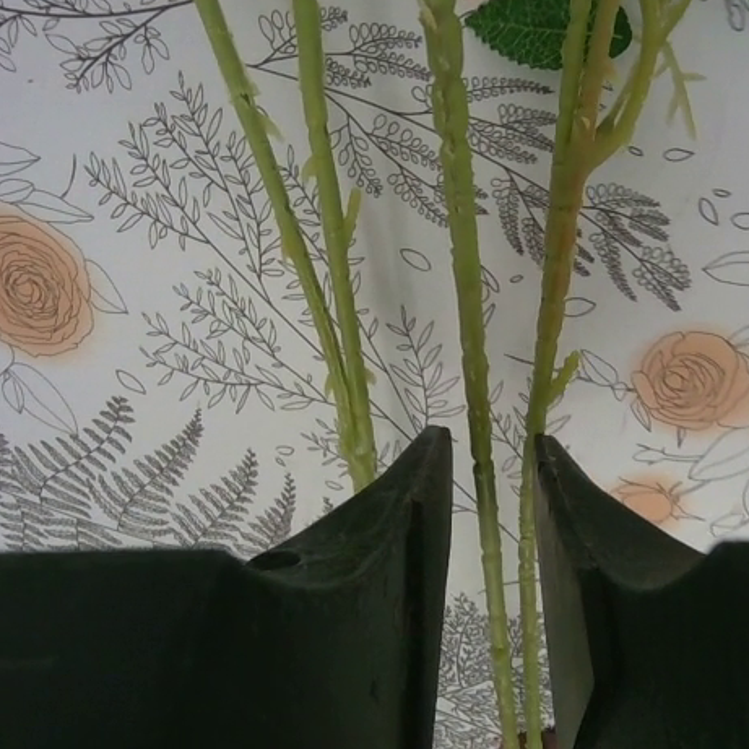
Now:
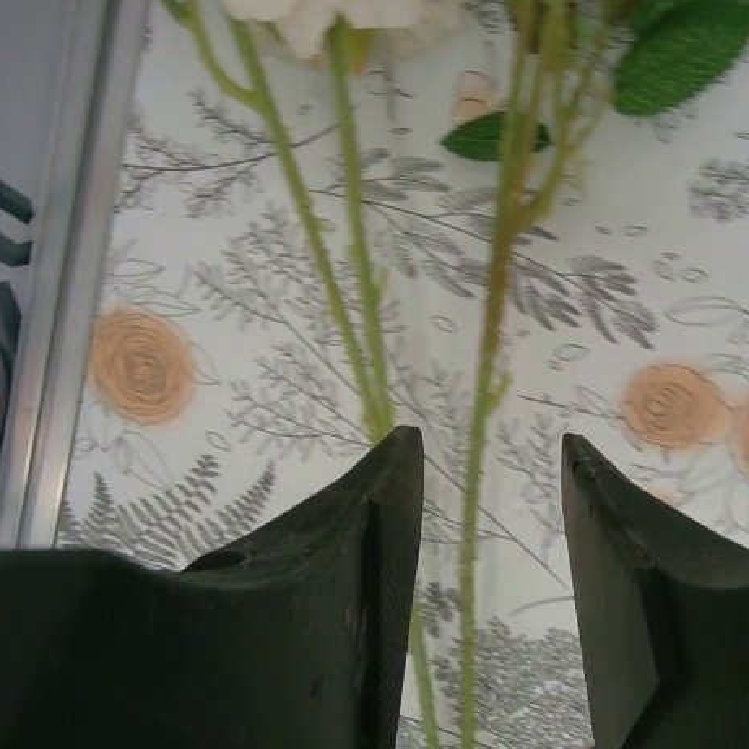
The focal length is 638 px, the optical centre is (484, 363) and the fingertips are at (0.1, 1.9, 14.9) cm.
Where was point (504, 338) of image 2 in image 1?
[491, 282]
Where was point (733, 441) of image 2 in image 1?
out of view
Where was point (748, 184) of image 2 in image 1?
out of view
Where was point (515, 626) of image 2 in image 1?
[483, 603]
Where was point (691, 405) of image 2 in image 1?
[718, 382]
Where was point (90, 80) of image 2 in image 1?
out of view
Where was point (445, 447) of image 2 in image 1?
[413, 410]
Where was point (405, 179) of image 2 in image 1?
[369, 56]
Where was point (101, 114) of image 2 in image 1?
out of view
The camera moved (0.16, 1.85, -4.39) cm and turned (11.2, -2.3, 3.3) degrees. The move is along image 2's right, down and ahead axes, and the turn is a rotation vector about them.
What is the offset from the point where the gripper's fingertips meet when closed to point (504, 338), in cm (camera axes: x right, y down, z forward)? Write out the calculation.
Same point in image 1: (491, 282)
Lens distortion: small
Corrected for the turn = (491, 282) rotated by (-11.2, 2.3, -3.3) degrees = (516, 406)
Parallax in y = 406 − 338 = 68 px
Pixels from centre = 406 − 363 = 43 px
Depth = (focal length × move down − pixels from centre × move ahead) ÷ parallax = (638 × 1.85 − 43 × (-4.39)) ÷ 68 = (1180.3 − (-188.77)) ÷ 68 = 1369.07 ÷ 68 = 20.1 cm
Right of the camera = (x − centre x) × depth ÷ focal length = (504 − 484) × 20.1 ÷ 638 = 0.6 cm
Down from the camera = (y − centre y) × depth ÷ focal length = (338 − 363) × 20.1 ÷ 638 = -0.8 cm
Offset = (right, down, depth) − fingertips = (0.6, -0.8, 20.1) − (0.1, 1.9, 14.9) = (0.5, -2.7, 5.2) cm
Between the fingers? no
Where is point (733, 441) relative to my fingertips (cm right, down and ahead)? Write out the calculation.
Same point in image 1: out of view, so can't triangulate
Depth ≈ 19.5 cm
Right of the camera = (x − centre x) × depth ÷ focal length = (733 − 484) × 19.5 ÷ 638 = 7.6 cm
Down from the camera = (y − centre y) × depth ÷ focal length = (441 − 363) × 19.5 ÷ 638 = 2.4 cm
Offset = (right, down, depth) − fingertips = (7.6, 2.4, 19.5) − (0.1, 1.9, 14.9) = (7.5, 0.5, 4.6) cm
Between the fingers? no
